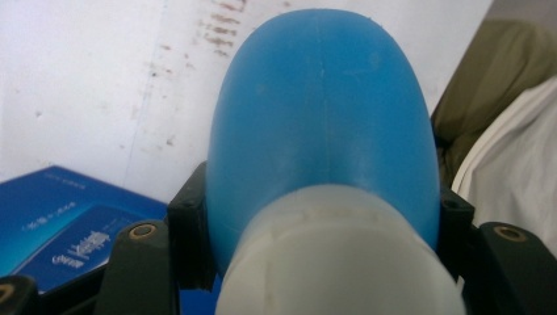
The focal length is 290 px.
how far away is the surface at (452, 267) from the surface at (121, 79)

13.5 inches

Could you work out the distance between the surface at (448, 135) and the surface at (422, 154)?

17.4 inches

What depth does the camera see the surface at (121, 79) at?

12.3 inches

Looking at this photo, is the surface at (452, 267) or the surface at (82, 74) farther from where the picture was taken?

The surface at (82, 74)

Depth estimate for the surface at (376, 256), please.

2.0 inches

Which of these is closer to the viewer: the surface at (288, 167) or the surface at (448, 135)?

The surface at (288, 167)

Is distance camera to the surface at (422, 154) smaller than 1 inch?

No

